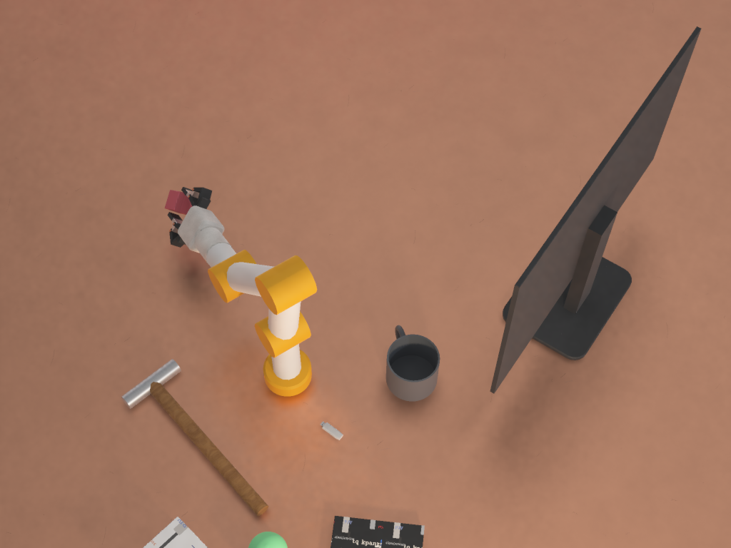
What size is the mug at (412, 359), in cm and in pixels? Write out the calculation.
True span ≈ 11.6 cm
Edge pixels: (407, 400), (416, 335)
Span in pixels = √((416 - 407)² + (400 - 335)²) = 66 px
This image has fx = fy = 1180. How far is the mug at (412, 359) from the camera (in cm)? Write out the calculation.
Depth = focal length × true span / span in pixels = 1180 × 11.6 / 66 = 207.4 cm
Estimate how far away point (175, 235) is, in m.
2.15
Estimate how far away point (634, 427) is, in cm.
205.4
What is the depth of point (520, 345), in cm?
195.1
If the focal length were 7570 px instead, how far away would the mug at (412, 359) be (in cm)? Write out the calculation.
Depth = focal length × true span / span in pixels = 7570 × 11.6 / 66 = 1330.5 cm
